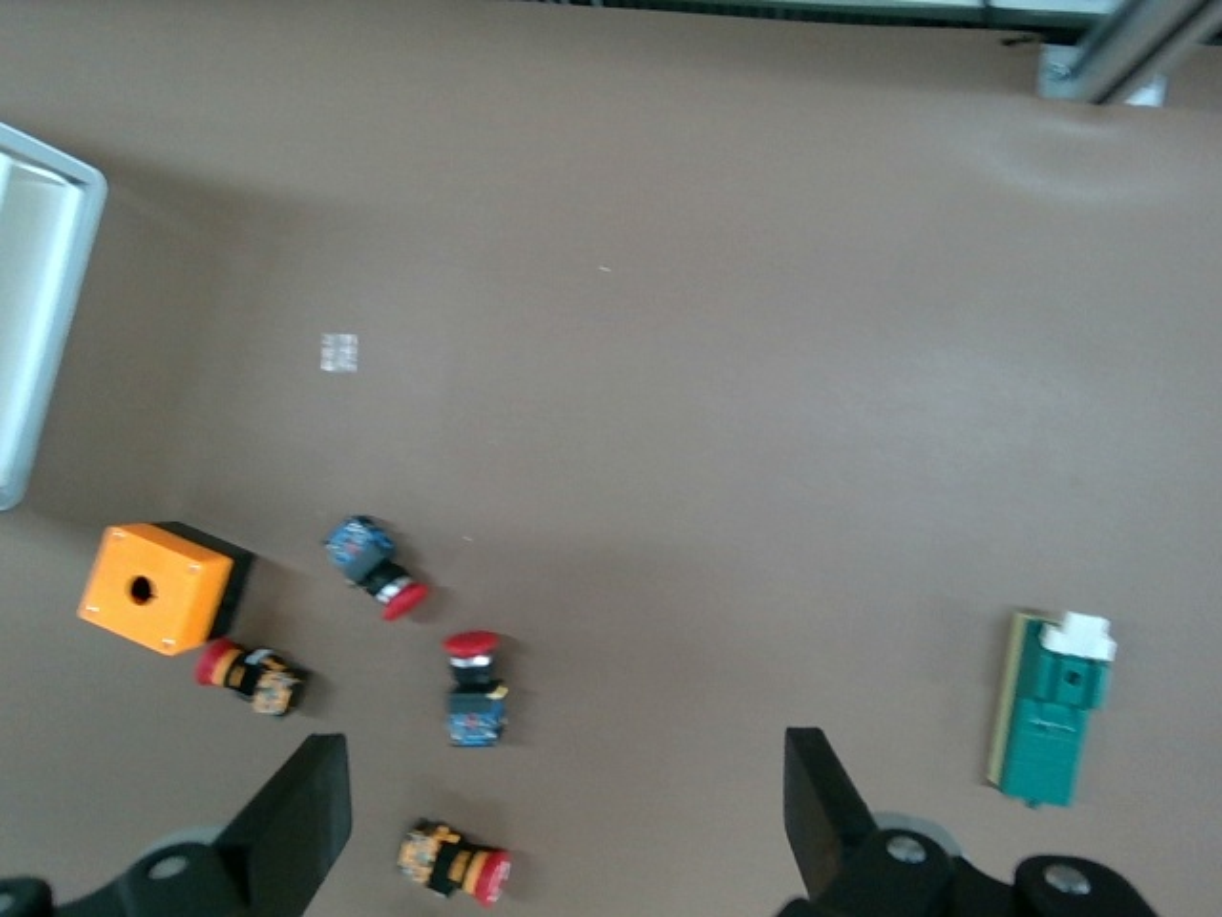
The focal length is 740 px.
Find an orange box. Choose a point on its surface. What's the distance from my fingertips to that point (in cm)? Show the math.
Where the fingertips would meet: at (570, 746), depth ≈ 16.4 cm
Orange box: at (167, 583), depth ≈ 52.5 cm
Ahead = object depth - fingertip depth = 52.5 - 16.4 = 36.1 cm
Right of the fingertips ≈ -31.2 cm
Down from the fingertips ≈ 2.1 cm
Total distance = √(ahead² + right² + down²) = √(36.1² + (-31.2)² + 2.1²) = 47.8 cm
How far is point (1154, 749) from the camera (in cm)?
49.4
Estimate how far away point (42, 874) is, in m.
0.605
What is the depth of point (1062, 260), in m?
0.501
